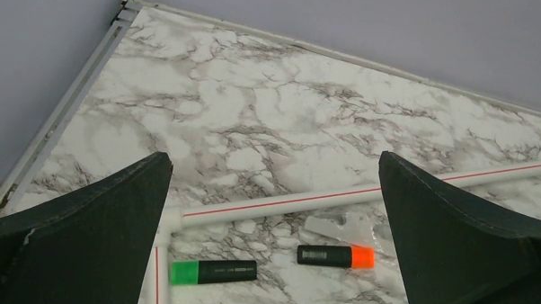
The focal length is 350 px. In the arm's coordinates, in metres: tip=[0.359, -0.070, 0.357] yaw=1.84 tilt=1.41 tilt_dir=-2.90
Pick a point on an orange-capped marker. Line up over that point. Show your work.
Orange-capped marker: at (356, 257)
Going straight down, the gripper lands at: (238, 267)
Gap right in the picture ≈ 0.157 m
Gap up in the picture ≈ 0.016 m
Picture right, in the arm's axes = (cos(yaw), sin(yaw)) = (cos(1.84), sin(1.84)) = (-0.266, 0.964)
Picture up, in the arm's axes = (-sin(yaw), cos(yaw)) = (-0.964, -0.266)
Move = gap right × picture right + gap up × picture up = 0.157 × (-0.266, 0.964) + 0.016 × (-0.964, -0.266) = (-0.057, 0.147) m
New position = tip + move = (0.359, -0.070) + (-0.057, 0.147) = (0.302, 0.077) m
Distance to move = √((-0.057)² + 0.147²) = 0.158 m
Lined up already (within 0.02 m)? 0.158 ≥ 0.02, so no
